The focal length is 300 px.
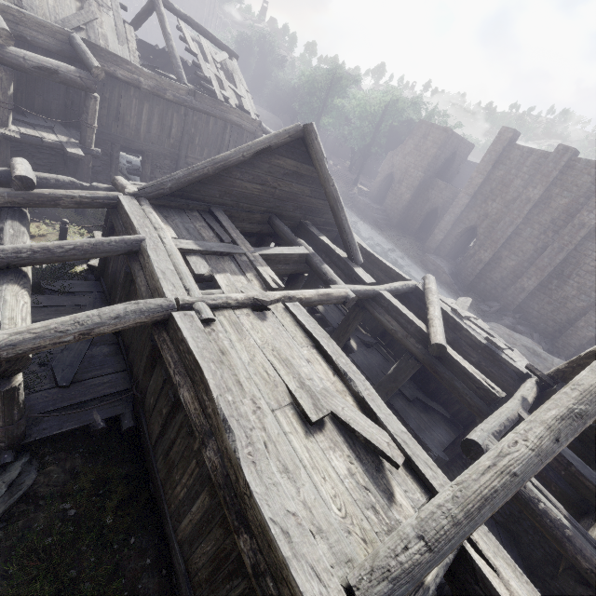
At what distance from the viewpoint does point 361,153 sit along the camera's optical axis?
132ft

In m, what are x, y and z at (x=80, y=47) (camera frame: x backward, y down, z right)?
(-10.31, -8.69, -7.52)

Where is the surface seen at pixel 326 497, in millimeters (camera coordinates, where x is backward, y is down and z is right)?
(-3736, 2505, 356)

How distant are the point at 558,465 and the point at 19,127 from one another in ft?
58.3

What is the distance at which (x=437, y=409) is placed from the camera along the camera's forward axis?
10438 mm

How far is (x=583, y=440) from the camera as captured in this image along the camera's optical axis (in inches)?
311

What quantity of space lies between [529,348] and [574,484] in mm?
15227

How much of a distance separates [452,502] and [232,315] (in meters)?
4.31

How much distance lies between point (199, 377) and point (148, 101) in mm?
14654

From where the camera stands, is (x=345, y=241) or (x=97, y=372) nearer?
(x=97, y=372)

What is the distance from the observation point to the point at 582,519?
5879 mm

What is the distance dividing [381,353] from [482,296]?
21251 mm

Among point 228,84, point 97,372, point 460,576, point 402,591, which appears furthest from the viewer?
point 228,84

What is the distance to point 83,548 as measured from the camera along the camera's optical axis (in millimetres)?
4727

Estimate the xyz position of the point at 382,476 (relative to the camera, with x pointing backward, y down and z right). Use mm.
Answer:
(-4297, 2571, 1215)

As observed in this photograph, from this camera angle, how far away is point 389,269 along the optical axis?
1187 cm

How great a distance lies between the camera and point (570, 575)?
15.9 ft

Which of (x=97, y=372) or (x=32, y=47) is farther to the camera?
(x=32, y=47)

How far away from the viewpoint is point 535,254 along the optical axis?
24734mm

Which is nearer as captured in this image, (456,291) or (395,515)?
(395,515)

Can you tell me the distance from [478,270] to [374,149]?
21941 millimetres

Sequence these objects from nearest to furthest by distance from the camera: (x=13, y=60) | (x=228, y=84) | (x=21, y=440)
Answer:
(x=21, y=440), (x=13, y=60), (x=228, y=84)

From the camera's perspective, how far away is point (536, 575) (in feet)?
29.6
